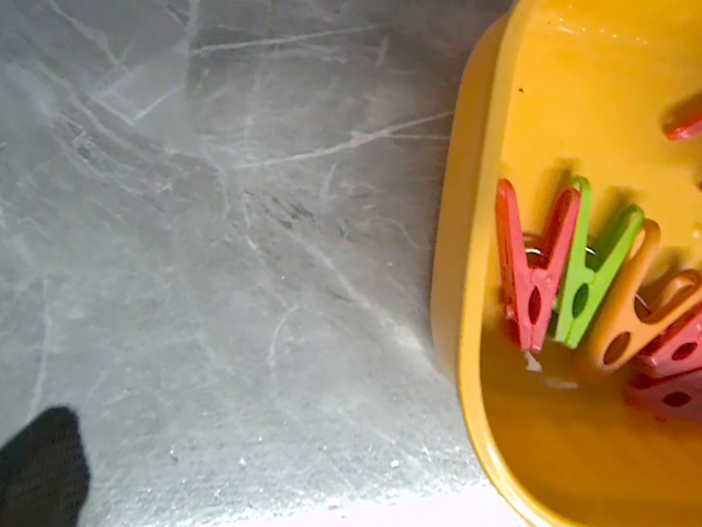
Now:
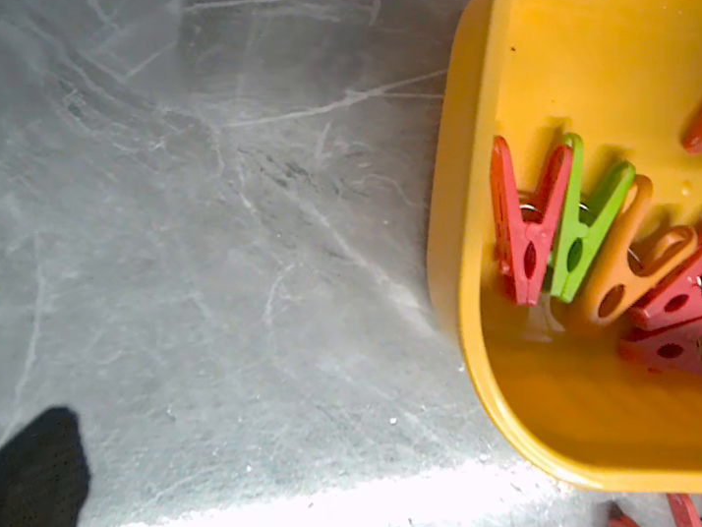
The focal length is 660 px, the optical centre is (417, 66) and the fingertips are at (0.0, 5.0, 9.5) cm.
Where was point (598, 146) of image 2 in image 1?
[607, 188]
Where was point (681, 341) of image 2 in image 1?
[689, 389]
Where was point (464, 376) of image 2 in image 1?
[462, 425]
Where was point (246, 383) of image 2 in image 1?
[248, 425]
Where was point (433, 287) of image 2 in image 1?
[435, 329]
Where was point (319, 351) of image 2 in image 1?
[321, 393]
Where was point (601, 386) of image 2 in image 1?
[604, 434]
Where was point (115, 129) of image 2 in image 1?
[123, 171]
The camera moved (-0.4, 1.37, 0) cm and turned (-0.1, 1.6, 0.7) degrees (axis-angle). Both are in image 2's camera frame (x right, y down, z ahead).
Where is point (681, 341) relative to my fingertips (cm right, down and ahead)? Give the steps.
In image 1: (689, 389)
Lens distortion: small, but non-square pixels can throw off triangulation
Depth ≈ 24.8 cm
Right of the camera ≈ 10.0 cm
Down from the camera ≈ 9.7 cm
Offset = (right, down, depth) − fingertips = (10.0, 9.7, 24.8) − (0.0, 5.0, 9.5) = (10.0, 4.7, 15.3) cm
If I closed now, would that point be between the fingertips? no
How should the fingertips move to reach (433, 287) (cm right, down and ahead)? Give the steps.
In image 1: (435, 329)
Lens distortion: small
Corrected for the turn = (435, 329) rotated by (0.1, -1.6, -0.7) degrees = (420, 327)
Disparity in y = 327 − 287 = 40 px
Pixels from centre = 327 − 66 = 261 px
Depth = (focal length × move down − pixels from centre × move ahead) / disparity = (660 × 1.37 − 261 × 0) / 40 = (904.2 − 0) / 40 = 904.2 / 40 = 22.6 cm
Right of the camera ≈ 0.5 cm
Down from the camera ≈ 7.1 cm
Offset = (right, down, depth) − fingertips = (0.5, 7.1, 22.6) − (0.0, 5.0, 9.5) = (0.5, 2.1, 13.1) cm
If I closed now, would that point be between the fingertips? no
